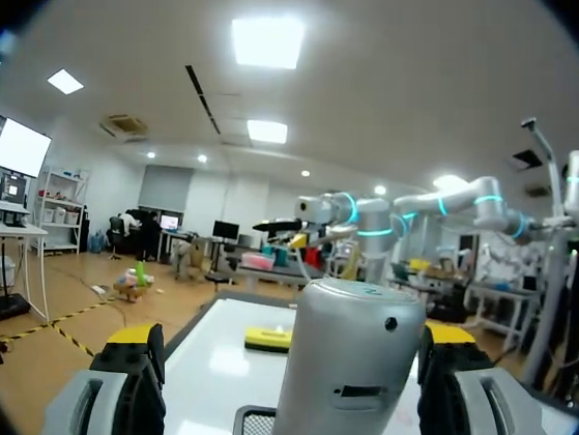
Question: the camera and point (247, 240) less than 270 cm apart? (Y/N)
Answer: N

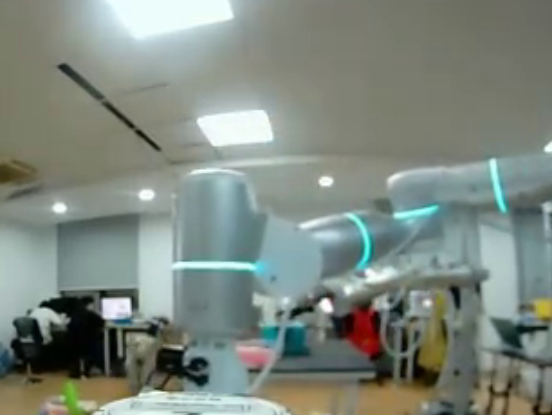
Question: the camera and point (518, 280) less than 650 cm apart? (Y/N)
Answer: Y

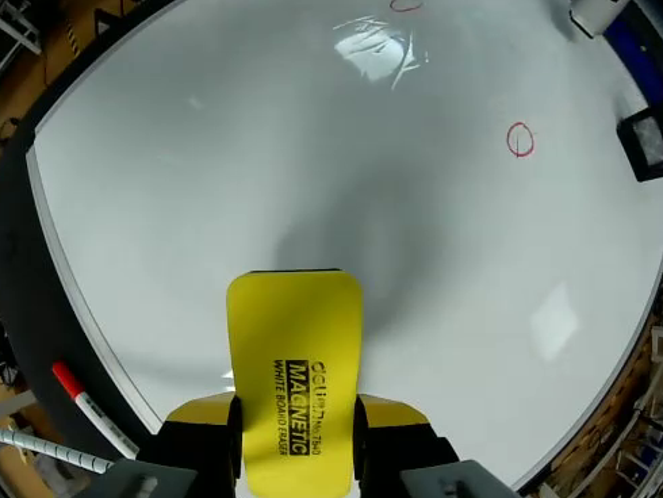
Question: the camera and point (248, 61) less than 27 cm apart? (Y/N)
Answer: Y

